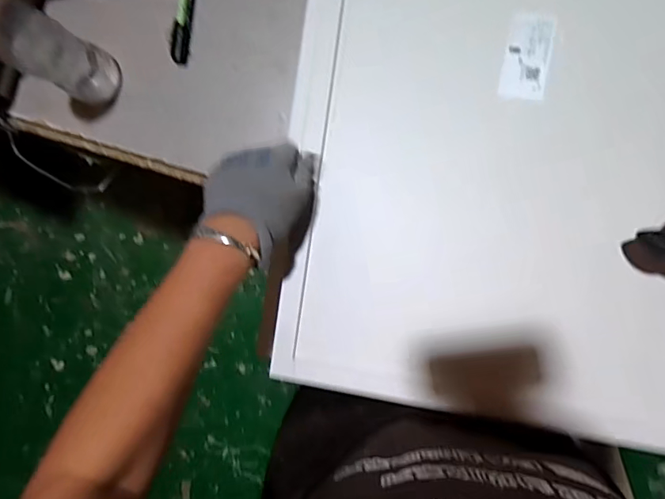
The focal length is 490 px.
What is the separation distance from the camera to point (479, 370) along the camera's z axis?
45.3 cm

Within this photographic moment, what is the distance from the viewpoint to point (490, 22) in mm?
469

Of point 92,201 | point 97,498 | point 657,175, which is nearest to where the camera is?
point 97,498

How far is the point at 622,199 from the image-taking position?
17.46 inches

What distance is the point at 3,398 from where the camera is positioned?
1.37m

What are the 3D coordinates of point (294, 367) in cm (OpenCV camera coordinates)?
(-3.7, 11.0, 46.2)

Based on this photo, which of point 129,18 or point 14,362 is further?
point 14,362

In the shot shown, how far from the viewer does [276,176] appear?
0.41m

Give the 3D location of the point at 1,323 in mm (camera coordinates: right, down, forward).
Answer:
(-958, 213, 1367)

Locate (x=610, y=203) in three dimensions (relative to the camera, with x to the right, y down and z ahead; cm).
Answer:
(24.1, -4.0, 44.5)

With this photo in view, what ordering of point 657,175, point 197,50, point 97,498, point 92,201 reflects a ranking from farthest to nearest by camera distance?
point 92,201 > point 197,50 > point 657,175 > point 97,498

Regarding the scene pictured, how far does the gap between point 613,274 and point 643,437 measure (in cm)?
13.7

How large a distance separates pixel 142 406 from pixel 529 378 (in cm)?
32.7

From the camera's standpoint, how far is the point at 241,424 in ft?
4.24

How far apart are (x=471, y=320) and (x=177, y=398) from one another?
0.876 feet

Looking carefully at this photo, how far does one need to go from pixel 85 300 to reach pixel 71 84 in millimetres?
977

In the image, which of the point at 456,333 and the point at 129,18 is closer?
the point at 456,333

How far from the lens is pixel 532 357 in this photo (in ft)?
1.48

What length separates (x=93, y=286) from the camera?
4.346 ft

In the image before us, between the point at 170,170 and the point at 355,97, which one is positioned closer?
the point at 355,97

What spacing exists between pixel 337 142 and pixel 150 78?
0.25 m

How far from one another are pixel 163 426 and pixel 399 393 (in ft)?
0.72

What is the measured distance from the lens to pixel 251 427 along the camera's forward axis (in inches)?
50.65
